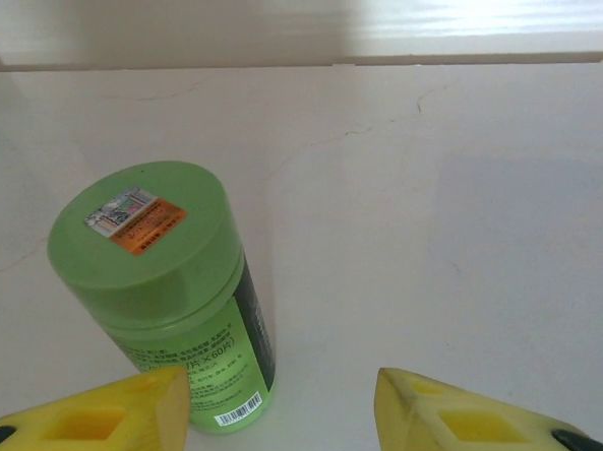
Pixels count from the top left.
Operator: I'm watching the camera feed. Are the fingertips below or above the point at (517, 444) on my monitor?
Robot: The fingertips appear above the point at (517, 444) in the image.
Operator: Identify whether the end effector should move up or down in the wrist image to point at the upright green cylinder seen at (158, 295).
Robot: Up from the camera's view.
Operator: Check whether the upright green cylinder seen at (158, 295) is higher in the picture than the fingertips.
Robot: Yes.
